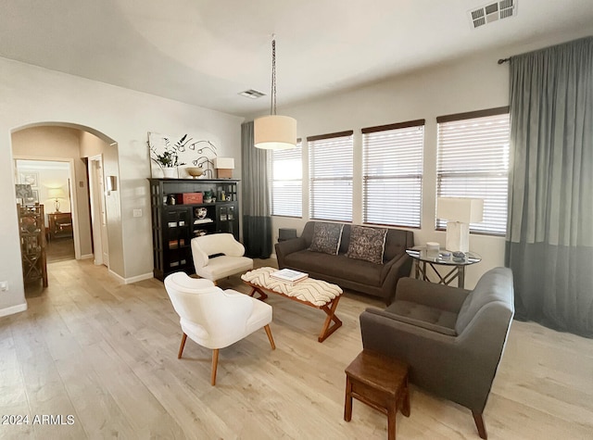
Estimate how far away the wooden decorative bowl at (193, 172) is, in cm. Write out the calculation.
Edges: (185, 169), (204, 170)
Physical size ≈ 32.1 cm
Apparent size = √((204 - 185)² + (170 - 169)²) = 19 px
Focal length ≈ 280 px
Distance from the camera = focal length × physical size / apparent size = 280 × 32.1 / 19 = 473.1 cm
